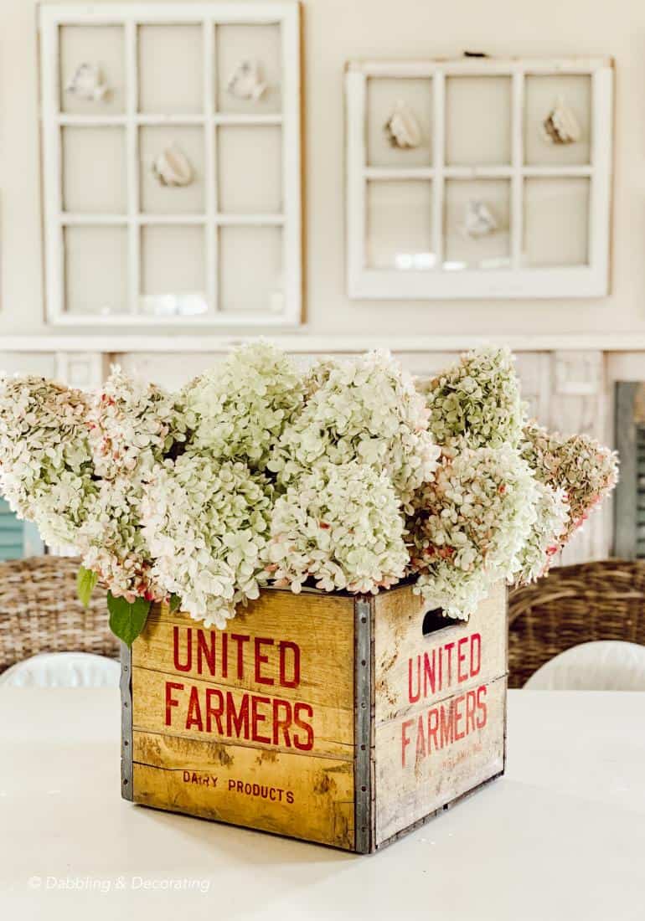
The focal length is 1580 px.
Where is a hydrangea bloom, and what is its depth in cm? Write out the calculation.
Pixel: (471, 525)
Edge pixels: (438, 604), (506, 444)
Span in the image = sqrt((506 - 438)**2 + (604 - 444)**2) = 174 px
Physical span ~ 18.8 cm
Depth = focal length * physical span / span in the image = 1580 * 18.8 / 174 = 170.7 cm
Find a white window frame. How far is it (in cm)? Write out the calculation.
Pixel: (513, 172)
Edge pixels: (348, 202), (611, 171)
Span in the image = sqrt((611 - 348)**2 + (202 - 171)**2) = 265 px
Physical span ~ 69.5 cm
Depth = focal length * physical span / span in the image = 1580 * 69.5 / 265 = 414.4 cm
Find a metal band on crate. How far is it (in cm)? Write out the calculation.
Pixel: (363, 725)
Edge pixels: (363, 598), (363, 852)
Span in the image = 852 - 598 = 254 px
Physical span ~ 28.1 cm
Depth = focal length * physical span / span in the image = 1580 * 28.1 / 254 = 174.8 cm
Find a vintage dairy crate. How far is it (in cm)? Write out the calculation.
Pixel: (318, 715)
Edge pixels: (125, 726), (503, 701)
Span in the image = sqrt((503 - 125)**2 + (726 - 701)**2) = 379 px
Physical span ~ 43.8 cm
Depth = focal length * physical span / span in the image = 1580 * 43.8 / 379 = 182.6 cm
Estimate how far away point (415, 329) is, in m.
4.188
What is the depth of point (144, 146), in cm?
417.5
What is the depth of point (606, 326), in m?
4.178
